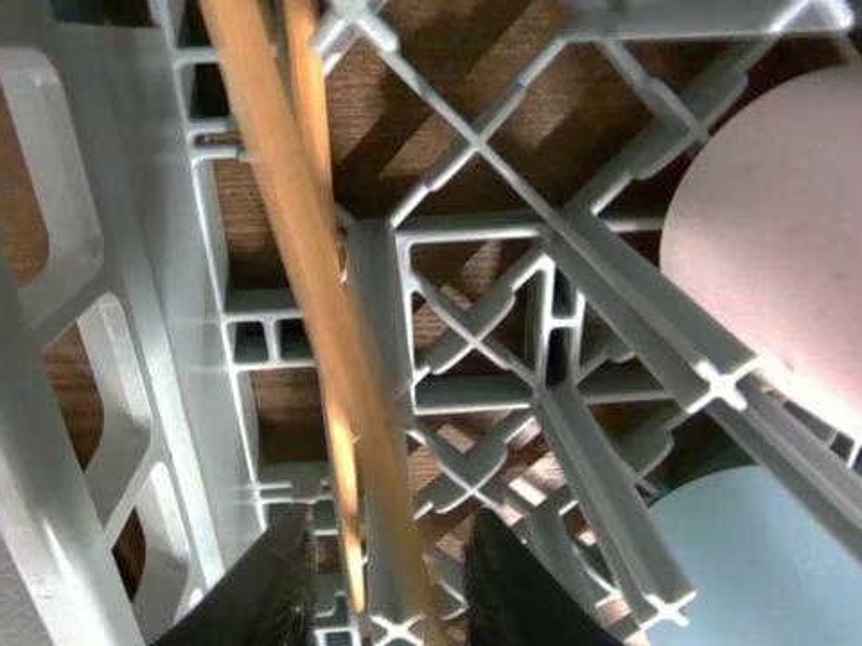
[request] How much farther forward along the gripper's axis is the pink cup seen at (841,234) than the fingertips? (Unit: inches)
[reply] 1.1 inches
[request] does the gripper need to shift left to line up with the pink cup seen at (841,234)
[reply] No
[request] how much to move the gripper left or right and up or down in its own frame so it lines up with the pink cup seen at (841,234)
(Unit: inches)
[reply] 3.2 inches right, 1.7 inches up
